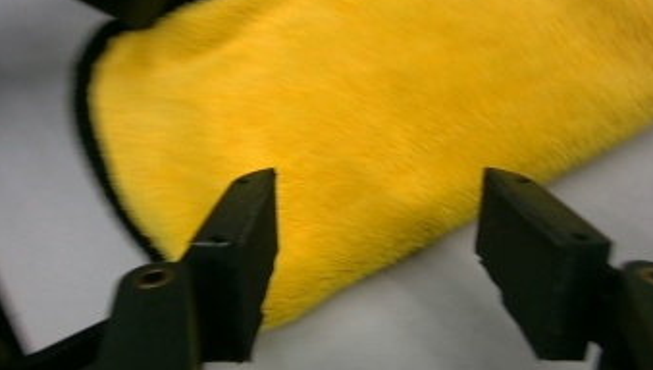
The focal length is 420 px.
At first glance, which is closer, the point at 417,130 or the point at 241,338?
the point at 241,338

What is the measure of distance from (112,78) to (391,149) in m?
0.143

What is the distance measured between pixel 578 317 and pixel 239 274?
0.059 meters

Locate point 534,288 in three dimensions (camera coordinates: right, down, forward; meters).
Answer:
(0.038, 0.019, 0.076)

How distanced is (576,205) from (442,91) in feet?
0.203

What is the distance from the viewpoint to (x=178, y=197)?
15.7 cm

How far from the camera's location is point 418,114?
0.508 feet

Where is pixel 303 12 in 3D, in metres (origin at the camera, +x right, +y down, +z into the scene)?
(-0.010, -0.079, 0.189)

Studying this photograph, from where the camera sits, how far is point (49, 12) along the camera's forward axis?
0.828 feet

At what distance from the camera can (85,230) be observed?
0.172 m

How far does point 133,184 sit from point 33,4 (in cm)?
17.9

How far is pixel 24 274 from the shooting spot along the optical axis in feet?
0.553

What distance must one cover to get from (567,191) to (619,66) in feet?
0.162

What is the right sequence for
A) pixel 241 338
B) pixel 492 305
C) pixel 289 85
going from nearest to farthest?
pixel 241 338 → pixel 492 305 → pixel 289 85

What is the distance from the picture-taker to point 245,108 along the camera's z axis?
0.174 meters

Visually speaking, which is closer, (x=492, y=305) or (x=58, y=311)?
(x=492, y=305)

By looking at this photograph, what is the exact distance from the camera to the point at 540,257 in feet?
0.240

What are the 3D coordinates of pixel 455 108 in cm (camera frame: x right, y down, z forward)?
(4.8, -2.8, 15.2)

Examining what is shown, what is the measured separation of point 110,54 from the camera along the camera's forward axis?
212mm

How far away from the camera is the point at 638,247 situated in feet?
0.416

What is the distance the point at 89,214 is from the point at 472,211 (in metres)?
0.151

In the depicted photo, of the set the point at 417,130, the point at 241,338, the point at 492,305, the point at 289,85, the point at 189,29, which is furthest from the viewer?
the point at 189,29
